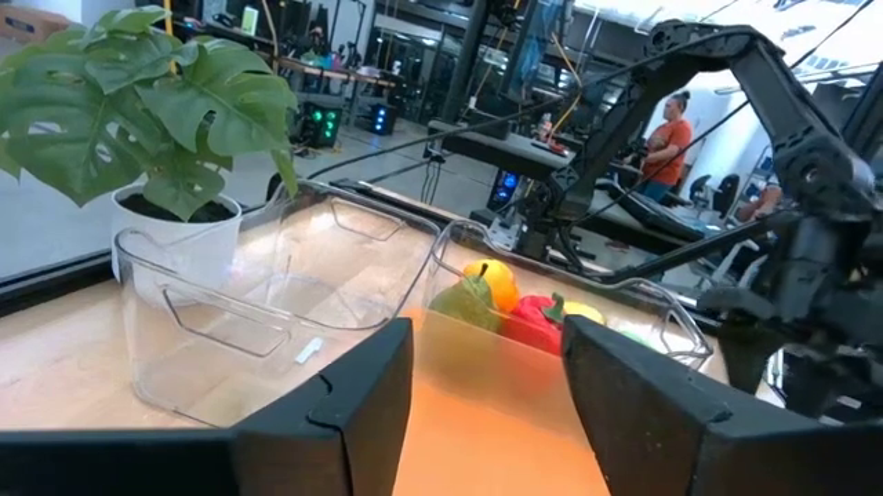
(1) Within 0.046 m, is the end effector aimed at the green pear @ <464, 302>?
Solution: nope
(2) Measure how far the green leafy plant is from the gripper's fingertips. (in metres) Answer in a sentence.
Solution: The separation between the fingertips and the green leafy plant measures 0.287 m.
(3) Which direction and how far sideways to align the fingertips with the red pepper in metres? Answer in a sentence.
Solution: The lateral shift required before the jaws line up with the red pepper is 0.063 m right.
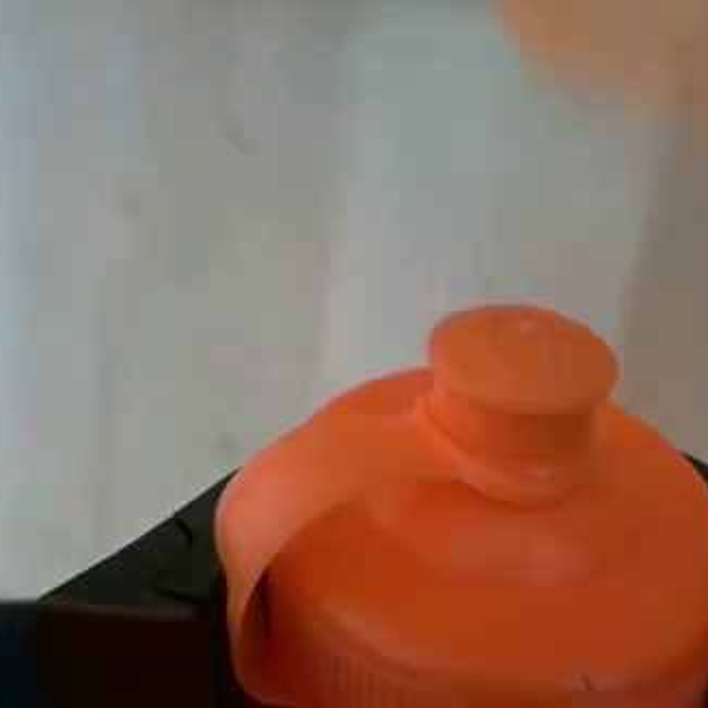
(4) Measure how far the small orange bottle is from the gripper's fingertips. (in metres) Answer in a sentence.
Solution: The separation between the fingertips and the small orange bottle measures 0.038 m.
